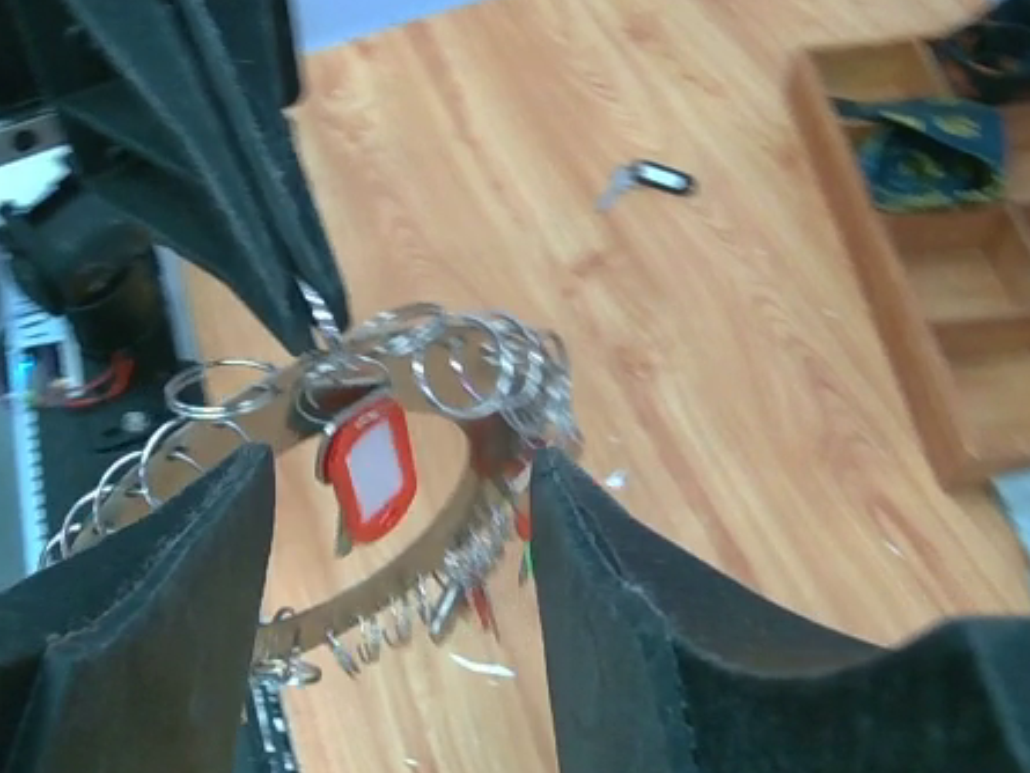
**If the camera's view of one object were obstructed by the other after lining them up, which would be getting obstructed, the key located at column 642, row 172 or the red tag located at column 369, row 450?**
the key

**If someone pokes the left side of the red tag located at column 369, row 450 from the camera's perspective, does it slide closer or farther with respect to the key located at column 642, row 172?**
closer

**To close the gap between the red tag located at column 369, row 450 and the key located at column 642, row 172 by moving only the red tag located at column 369, row 450, which way should the arm slide it in the image, left or right?**
right

